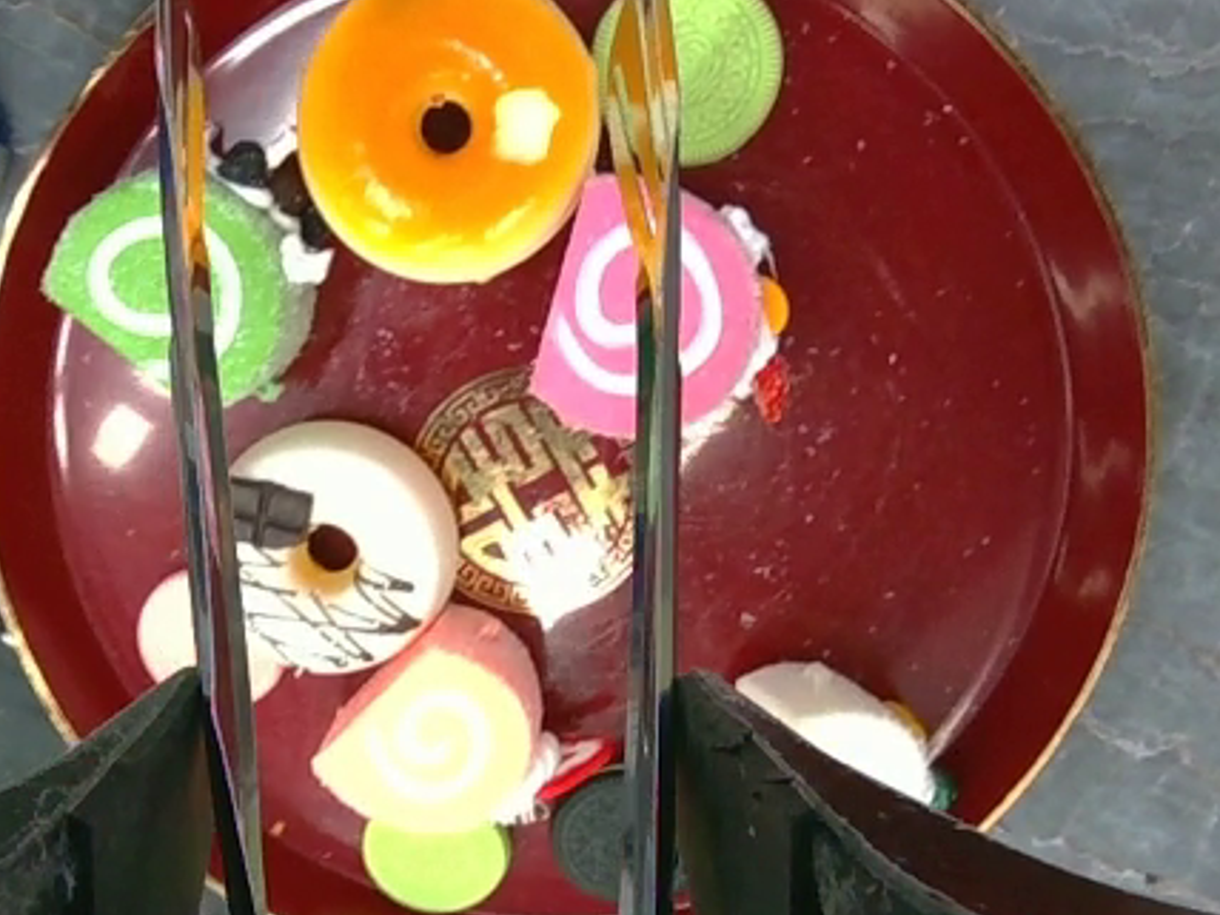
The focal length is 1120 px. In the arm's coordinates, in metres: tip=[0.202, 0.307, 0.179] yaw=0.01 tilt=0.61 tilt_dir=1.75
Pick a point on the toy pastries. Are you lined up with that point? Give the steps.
Toy pastries: at (334, 545)
Spot straight below the gripper: (513, 457)
Offset right in the picture ≈ -0.048 m
Offset up in the picture ≈ -0.024 m
Picture right, in the arm's axes = (cos(yaw), sin(yaw)) = (cos(0.01), sin(0.01)) = (1.000, 0.010)
Picture up, in the arm's axes = (-sin(yaw), cos(yaw)) = (-0.010, 1.000)
Move = offset right × picture right + offset up × picture up = -0.048 × (1.000, 0.010) + (-0.024) × (-0.010, 1.000) = (-0.048, -0.024) m
New position = tip + move = (0.202, 0.307) + (-0.048, -0.024) = (0.154, 0.283) m
Distance to move = √((-0.048)² + (-0.024)²) = 0.054 m
Lined up (within 0.02 m)? 0.054 ≥ 0.02, so no
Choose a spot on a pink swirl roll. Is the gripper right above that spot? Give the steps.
Pink swirl roll: at (705, 332)
Spot straight below the gripper: (513, 457)
Offset right in the picture ≈ 0.045 m
Offset up in the picture ≈ 0.037 m
Picture right, in the arm's axes = (cos(yaw), sin(yaw)) = (cos(0.01), sin(0.01)) = (1.000, 0.010)
Picture up, in the arm's axes = (-sin(yaw), cos(yaw)) = (-0.010, 1.000)
Move = offset right × picture right + offset up × picture up = 0.045 × (1.000, 0.010) + 0.037 × (-0.010, 1.000) = (0.045, 0.037) m
New position = tip + move = (0.202, 0.307) + (0.045, 0.037) = (0.247, 0.344) m
Distance to move = √(0.045² + 0.037²) = 0.058 m
Lined up (within 0.02 m)? 0.058 ≥ 0.02, so no
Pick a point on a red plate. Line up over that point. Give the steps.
Red plate: at (976, 446)
Spot straight below the gripper: (513, 457)
Offset right in the picture ≈ 0.121 m
Offset up in the picture ≈ 0.005 m
Picture right, in the arm's axes = (cos(yaw), sin(yaw)) = (cos(0.01), sin(0.01)) = (1.000, 0.010)
Picture up, in the arm's axes = (-sin(yaw), cos(yaw)) = (-0.010, 1.000)
Move = offset right × picture right + offset up × picture up = 0.121 × (1.000, 0.010) + 0.005 × (-0.010, 1.000) = (0.121, 0.006) m
New position = tip + move = (0.202, 0.307) + (0.121, 0.006) = (0.323, 0.313) m
Distance to move = √(0.121² + 0.006²) = 0.121 m
Lined up before moving (within 0.02 m)? 0.121 ≥ 0.02, so no
